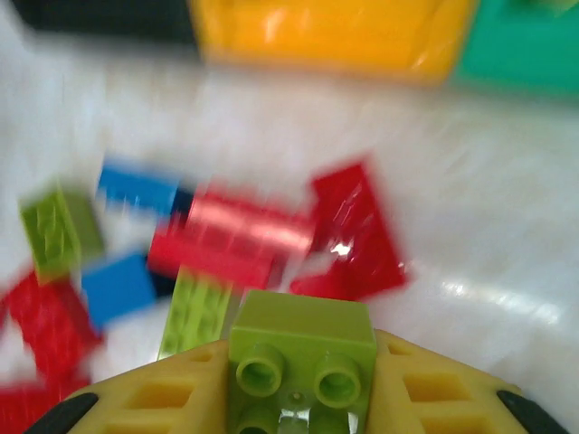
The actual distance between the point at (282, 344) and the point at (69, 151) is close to 22.7 cm.
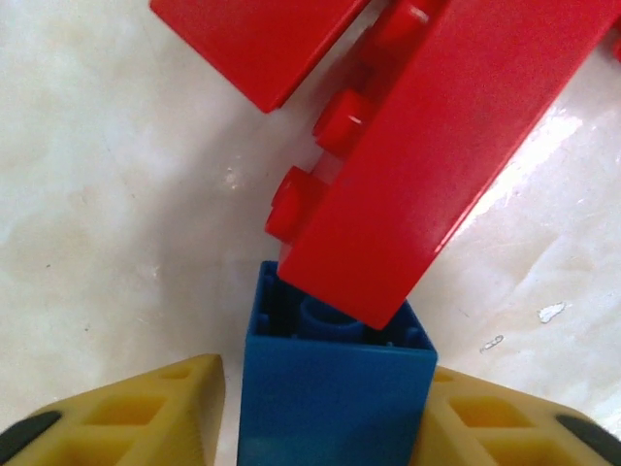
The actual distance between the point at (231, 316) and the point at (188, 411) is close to 2.9 cm.
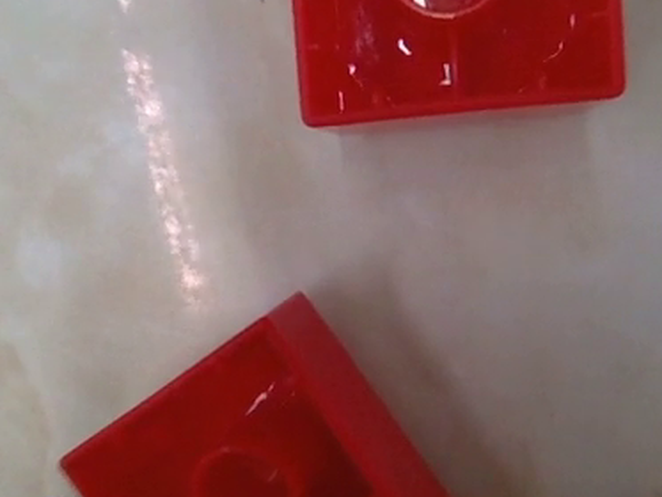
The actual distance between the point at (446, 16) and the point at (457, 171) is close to 2.7 cm.
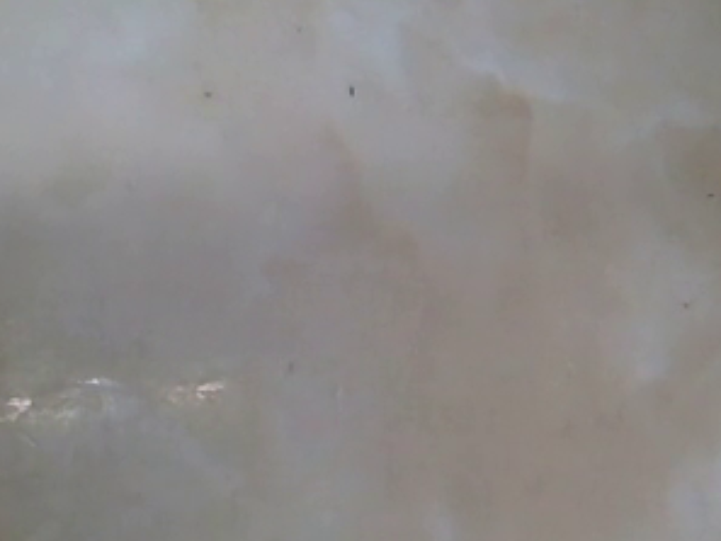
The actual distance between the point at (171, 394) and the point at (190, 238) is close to 1.9 cm.
